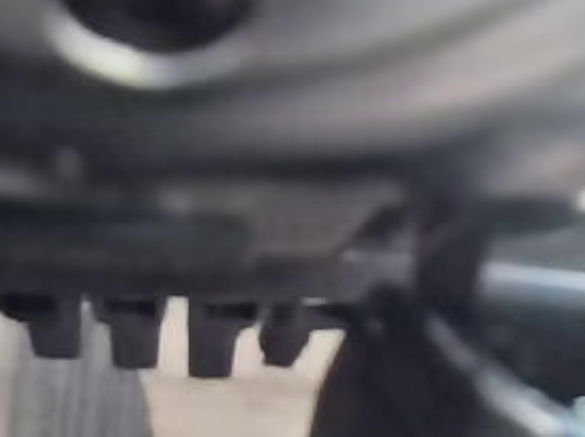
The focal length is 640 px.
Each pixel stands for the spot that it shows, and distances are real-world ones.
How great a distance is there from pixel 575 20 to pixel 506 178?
0.48 inches

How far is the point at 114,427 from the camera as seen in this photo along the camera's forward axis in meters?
0.624

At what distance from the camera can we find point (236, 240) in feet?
0.202

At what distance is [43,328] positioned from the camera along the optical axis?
0.094 m

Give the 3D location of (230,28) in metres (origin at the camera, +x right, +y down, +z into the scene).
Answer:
(-0.005, -0.013, 0.049)

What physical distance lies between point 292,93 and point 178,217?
0.050ft

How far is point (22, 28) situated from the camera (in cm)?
4.7

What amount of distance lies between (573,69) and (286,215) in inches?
0.90

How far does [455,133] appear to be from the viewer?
5.4 centimetres

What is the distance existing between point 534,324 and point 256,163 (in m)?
0.029

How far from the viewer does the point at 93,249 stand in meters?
0.062

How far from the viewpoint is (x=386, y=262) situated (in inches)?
2.58

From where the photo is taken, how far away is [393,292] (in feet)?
0.215

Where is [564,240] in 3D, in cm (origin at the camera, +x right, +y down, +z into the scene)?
(2.3, 0.3, 6.3)

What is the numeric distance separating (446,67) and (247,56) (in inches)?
0.55

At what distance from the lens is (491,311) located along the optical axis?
0.205 ft

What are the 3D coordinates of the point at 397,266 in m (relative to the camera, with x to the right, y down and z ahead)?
(0.010, 0.005, 0.065)
